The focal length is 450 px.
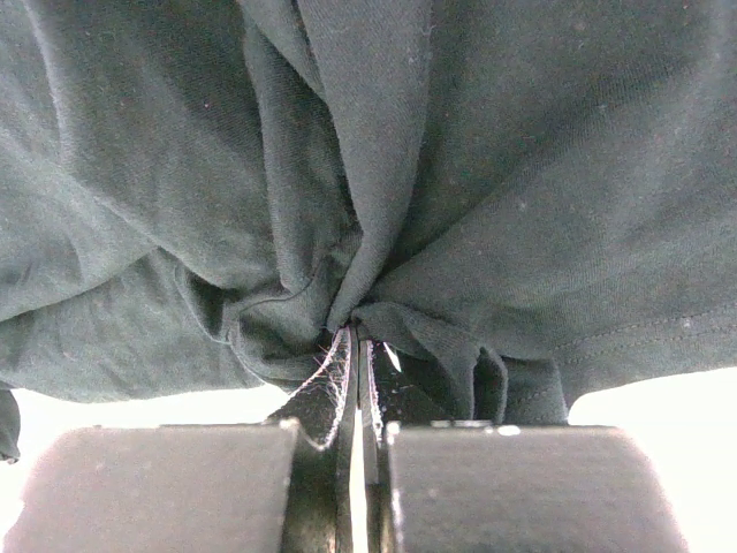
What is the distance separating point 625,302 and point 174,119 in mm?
145

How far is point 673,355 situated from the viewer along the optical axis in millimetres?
134

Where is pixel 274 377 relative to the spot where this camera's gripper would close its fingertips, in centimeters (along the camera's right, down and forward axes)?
(-3.1, 1.5, 1.3)

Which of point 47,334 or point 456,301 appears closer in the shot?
point 456,301

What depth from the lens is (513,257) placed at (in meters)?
0.128

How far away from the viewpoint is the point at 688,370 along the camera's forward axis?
134 mm

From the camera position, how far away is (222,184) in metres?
0.141

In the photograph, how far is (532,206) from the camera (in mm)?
122

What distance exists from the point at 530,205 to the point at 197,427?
0.109 meters

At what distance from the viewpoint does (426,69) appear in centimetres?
10.8

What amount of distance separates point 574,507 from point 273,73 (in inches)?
4.84

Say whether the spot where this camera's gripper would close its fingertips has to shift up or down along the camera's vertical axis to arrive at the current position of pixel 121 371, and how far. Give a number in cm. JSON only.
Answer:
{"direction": "down", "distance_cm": 2.6}

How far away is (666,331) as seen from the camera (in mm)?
132

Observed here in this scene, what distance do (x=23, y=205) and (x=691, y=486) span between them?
0.917 feet

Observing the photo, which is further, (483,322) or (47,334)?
(47,334)

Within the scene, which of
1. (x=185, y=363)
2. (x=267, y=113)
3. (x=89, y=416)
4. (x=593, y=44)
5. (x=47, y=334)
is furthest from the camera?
(x=89, y=416)

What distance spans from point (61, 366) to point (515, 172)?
23.8cm

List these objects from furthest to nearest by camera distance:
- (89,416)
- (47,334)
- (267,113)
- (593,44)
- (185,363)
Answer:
(89,416) > (47,334) > (185,363) > (267,113) > (593,44)

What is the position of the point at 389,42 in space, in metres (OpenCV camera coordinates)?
(0.005, -0.054, 0.103)

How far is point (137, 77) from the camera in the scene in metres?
0.128

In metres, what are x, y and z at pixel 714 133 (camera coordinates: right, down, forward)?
(0.083, -0.034, 0.106)

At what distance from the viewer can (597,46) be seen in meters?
0.104

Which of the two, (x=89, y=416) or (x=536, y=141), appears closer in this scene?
(x=536, y=141)

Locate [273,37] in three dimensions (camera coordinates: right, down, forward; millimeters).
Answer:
(-24, -61, 114)

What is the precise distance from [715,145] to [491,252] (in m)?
0.059

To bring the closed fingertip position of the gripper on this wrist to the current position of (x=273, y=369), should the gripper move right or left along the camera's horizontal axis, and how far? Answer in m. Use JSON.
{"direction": "left", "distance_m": 0.031}

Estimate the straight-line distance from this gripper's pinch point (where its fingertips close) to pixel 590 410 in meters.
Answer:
0.083
